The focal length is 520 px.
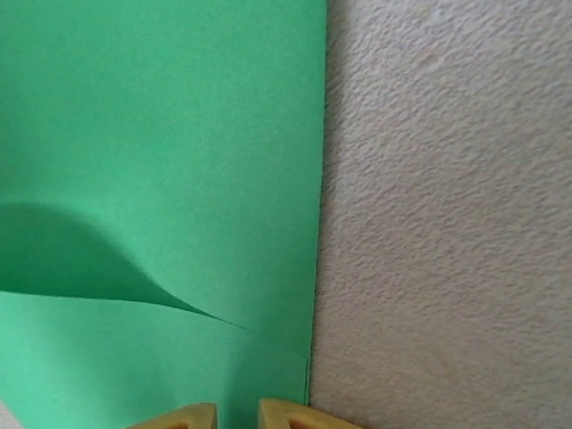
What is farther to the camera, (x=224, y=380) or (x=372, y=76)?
(x=224, y=380)

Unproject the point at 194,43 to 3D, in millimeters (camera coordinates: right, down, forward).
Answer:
(-13, -24, 74)

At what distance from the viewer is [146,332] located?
9.8 cm

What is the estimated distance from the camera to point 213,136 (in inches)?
3.06

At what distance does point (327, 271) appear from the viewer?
0.253 ft

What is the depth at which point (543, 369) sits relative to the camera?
0.07 m

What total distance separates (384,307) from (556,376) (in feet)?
0.07

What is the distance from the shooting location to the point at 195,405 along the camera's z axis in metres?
0.09

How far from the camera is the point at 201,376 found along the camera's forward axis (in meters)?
0.10

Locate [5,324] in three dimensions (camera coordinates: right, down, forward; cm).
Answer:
(-6.3, 2.5, 11.0)

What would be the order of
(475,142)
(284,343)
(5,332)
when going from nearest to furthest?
(475,142) → (284,343) → (5,332)

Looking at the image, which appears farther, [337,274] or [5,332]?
[5,332]

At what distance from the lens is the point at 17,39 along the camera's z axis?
9.0 cm

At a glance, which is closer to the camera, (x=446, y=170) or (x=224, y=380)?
(x=446, y=170)

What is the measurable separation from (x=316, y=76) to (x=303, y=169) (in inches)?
0.49

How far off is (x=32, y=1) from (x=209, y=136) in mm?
41

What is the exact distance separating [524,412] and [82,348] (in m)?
0.08

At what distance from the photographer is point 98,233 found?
9.6 cm

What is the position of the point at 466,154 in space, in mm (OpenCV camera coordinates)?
(21, -7, 63)

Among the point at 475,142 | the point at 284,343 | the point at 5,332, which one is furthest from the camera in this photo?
the point at 5,332

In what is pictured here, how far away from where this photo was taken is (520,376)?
2.67 inches

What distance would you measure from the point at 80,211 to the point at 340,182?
2.06 inches

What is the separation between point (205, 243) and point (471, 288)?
41 mm
